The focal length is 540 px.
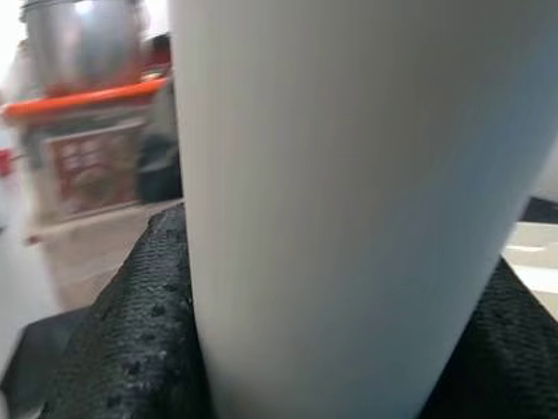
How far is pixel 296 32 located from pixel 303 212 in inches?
0.78

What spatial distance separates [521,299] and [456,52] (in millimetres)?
35

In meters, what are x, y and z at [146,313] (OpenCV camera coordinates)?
(-0.015, 0.012, 0.062)

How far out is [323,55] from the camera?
50mm

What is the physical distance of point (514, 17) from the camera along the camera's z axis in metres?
0.047

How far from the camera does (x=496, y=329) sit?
0.065 meters

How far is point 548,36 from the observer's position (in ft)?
0.160

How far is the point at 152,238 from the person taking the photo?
75 millimetres

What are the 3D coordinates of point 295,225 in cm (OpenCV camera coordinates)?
(0.2, 0.2, 6.1)

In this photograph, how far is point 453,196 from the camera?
0.058 m

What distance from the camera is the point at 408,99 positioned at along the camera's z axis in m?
0.051

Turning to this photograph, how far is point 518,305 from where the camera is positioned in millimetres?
67

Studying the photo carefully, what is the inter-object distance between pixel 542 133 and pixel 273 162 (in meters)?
0.029

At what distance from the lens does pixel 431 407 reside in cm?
7.1

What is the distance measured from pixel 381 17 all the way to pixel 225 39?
0.051ft

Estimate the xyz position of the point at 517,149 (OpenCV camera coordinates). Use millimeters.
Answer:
(25, -6, 57)
